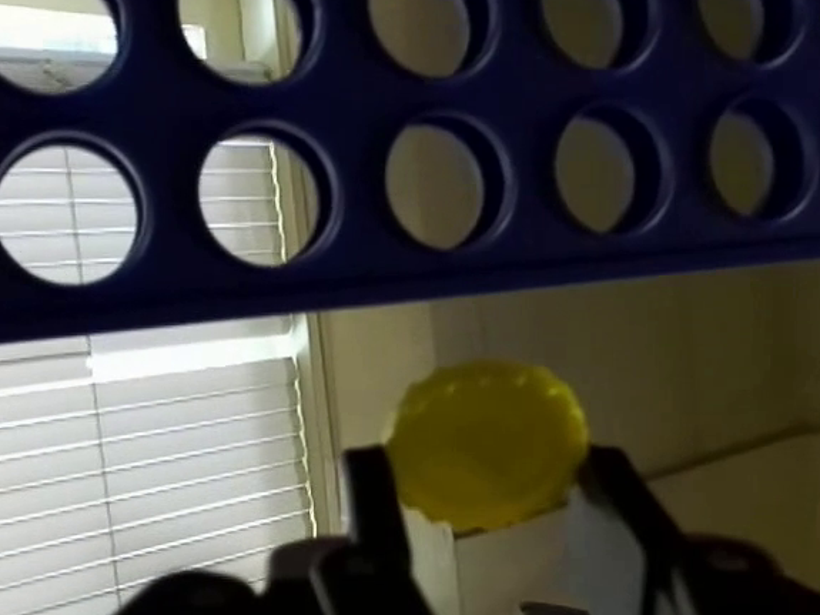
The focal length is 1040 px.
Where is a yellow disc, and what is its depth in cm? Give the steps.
Location: (487, 437)
Edge pixels: (468, 364), (508, 525)
Apparent size = √((508 - 468)² + (525 - 364)²) = 166 px
Physical size ≈ 2.7 cm
Distance from the camera = focal length × physical size / apparent size = 1040 × 2.7 / 166 = 16.9 cm
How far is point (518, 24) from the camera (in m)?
0.202
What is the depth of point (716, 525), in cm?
112.4
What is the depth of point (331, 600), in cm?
11.9
